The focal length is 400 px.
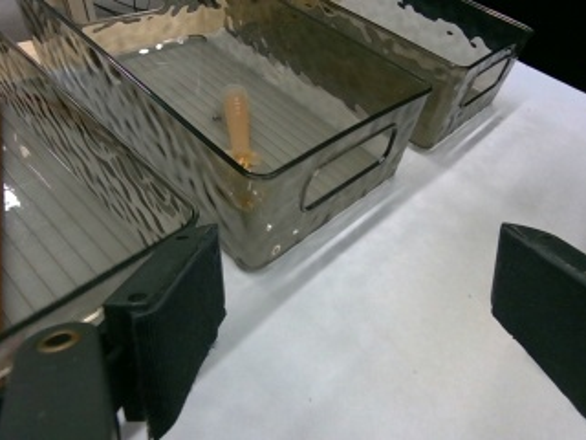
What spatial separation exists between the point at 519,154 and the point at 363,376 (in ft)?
0.877

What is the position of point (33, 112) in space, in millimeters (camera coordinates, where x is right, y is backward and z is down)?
(-158, -257, -66)

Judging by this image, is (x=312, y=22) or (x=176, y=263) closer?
(x=176, y=263)

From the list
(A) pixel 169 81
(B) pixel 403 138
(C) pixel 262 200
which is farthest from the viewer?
(A) pixel 169 81

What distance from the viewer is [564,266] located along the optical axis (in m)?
0.072

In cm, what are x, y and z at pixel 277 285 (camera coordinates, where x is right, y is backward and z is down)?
(-0.8, -22.9, 3.7)

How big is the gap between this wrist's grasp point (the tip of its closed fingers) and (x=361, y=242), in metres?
0.148

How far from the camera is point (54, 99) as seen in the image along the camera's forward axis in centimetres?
21.7

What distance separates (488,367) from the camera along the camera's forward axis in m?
0.208

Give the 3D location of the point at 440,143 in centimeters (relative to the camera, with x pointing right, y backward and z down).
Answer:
(13.1, -34.3, -6.8)

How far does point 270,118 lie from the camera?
13.09 inches

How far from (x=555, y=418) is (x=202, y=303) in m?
0.206

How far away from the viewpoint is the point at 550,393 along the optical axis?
0.202 metres

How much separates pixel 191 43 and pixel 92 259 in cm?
26.1

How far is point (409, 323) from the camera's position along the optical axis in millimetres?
222

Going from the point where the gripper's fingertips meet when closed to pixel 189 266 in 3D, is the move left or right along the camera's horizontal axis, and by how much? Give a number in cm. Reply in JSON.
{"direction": "left", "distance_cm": 4.0}

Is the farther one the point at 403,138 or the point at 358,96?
the point at 358,96

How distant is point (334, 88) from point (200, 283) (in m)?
0.262

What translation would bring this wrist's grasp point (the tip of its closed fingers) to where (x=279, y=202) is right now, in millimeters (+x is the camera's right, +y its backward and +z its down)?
(-26, -86, -16)

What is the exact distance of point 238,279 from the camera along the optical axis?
0.751 ft

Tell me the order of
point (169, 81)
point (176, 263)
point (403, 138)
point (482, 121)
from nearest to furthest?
1. point (176, 263)
2. point (403, 138)
3. point (169, 81)
4. point (482, 121)

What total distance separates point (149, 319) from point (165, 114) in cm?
15.9

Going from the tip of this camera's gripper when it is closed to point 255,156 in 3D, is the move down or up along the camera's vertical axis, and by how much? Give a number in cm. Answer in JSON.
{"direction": "up", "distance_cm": 5.4}

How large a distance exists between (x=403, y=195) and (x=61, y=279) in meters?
0.222

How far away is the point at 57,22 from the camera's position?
0.822 feet

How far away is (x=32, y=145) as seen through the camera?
0.277 metres

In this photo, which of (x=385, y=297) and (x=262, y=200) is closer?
(x=262, y=200)
